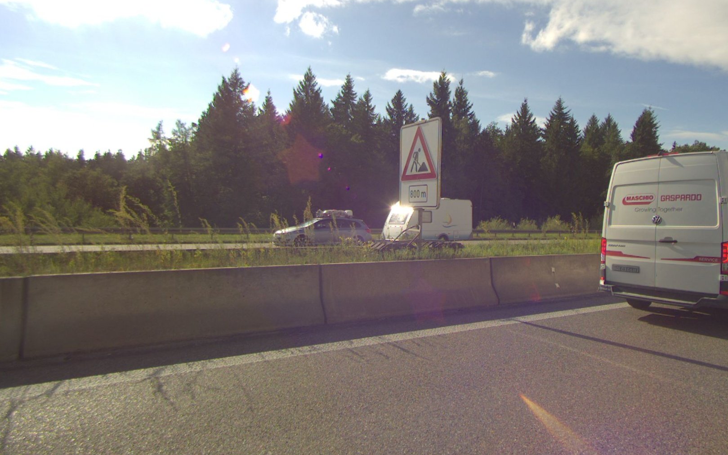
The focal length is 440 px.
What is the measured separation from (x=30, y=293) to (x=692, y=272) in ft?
26.8

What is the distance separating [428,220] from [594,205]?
15438mm

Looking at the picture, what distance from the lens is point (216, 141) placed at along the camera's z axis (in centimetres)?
5928

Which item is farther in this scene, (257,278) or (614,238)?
(614,238)

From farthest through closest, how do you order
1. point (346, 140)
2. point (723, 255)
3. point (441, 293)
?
1. point (346, 140)
2. point (441, 293)
3. point (723, 255)

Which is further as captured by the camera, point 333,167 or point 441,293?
point 333,167

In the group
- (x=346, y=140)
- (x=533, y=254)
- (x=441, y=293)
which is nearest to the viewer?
(x=441, y=293)

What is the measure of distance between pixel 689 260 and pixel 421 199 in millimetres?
4259

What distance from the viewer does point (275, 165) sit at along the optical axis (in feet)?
245

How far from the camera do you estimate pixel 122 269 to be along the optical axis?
215 inches

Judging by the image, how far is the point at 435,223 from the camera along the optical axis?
888 inches

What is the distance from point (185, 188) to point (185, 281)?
60657 mm

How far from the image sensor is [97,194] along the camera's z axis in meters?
54.6

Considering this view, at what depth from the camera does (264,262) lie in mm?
6347

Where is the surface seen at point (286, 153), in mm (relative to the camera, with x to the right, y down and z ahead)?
(-10861, -10062, 62568)

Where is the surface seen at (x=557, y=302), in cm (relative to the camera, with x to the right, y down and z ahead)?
(348, 129, 787)

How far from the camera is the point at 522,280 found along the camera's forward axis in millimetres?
8754

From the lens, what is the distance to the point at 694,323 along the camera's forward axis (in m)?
6.26

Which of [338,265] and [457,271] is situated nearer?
[338,265]

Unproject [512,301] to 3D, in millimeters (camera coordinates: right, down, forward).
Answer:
(2756, 1314, 8150)

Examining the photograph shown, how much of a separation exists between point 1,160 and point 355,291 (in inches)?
2656

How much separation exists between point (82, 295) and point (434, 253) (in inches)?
211

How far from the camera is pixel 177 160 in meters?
60.7
